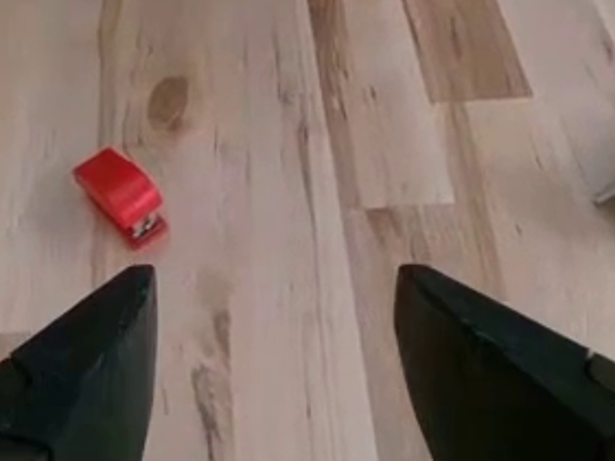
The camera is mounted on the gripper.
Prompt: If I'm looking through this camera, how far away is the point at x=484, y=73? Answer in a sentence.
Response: The z-distance from the camera to the point at x=484, y=73 is 31.2cm.

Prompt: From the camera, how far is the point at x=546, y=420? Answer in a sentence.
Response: The image puts the point at x=546, y=420 at a depth of 7.2cm.

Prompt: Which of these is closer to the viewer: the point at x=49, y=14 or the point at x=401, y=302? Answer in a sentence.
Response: Comparing the point at x=49, y=14 with the point at x=401, y=302, the nearer to the camera is the point at x=401, y=302.

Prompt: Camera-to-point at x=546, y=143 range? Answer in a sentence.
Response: Looking through the camera, the point at x=546, y=143 is about 29.4cm away.

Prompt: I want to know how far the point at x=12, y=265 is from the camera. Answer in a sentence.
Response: Seen from the camera, the point at x=12, y=265 lies at a depth of 25.3cm.

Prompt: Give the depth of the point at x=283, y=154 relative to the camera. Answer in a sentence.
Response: The distance from the camera to the point at x=283, y=154 is 28.5cm.

